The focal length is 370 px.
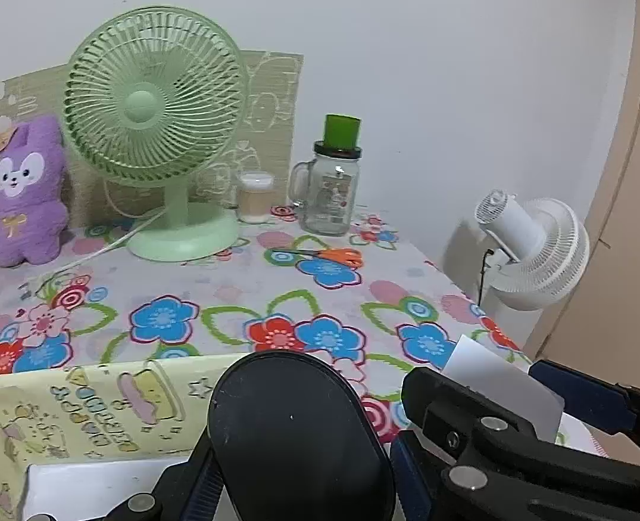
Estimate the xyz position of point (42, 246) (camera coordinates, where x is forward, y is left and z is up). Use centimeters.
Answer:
(42.0, 39.6, 4.4)

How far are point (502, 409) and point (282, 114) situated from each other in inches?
23.78

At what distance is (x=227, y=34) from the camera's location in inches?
12.63

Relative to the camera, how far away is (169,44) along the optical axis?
0.995 ft

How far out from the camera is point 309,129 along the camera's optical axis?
2.080 ft

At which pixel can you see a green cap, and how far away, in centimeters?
(342, 131), 51.3 centimeters

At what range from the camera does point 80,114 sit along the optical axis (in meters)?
0.319

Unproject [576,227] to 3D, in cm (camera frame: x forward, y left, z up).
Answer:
(65.9, -55.3, 10.4)

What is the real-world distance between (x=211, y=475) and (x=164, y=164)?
0.365 meters

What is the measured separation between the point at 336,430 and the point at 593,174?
1324mm

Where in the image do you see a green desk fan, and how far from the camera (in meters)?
(161, 132), 0.343 meters

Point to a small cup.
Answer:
(256,197)

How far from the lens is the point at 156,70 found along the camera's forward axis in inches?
12.18

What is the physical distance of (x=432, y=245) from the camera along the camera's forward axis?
34.74 inches

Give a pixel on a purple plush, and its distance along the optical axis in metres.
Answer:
[27,191], 0.389 metres

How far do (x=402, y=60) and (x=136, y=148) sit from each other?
0.512 m

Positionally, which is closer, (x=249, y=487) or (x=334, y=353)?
(x=249, y=487)

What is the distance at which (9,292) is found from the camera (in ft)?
1.186

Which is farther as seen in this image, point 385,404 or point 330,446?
point 385,404

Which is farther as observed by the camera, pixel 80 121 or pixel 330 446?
pixel 80 121

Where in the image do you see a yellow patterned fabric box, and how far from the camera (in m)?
(78, 412), 0.169 m

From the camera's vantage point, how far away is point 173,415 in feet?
0.630

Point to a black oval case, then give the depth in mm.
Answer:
(301,459), 93 mm
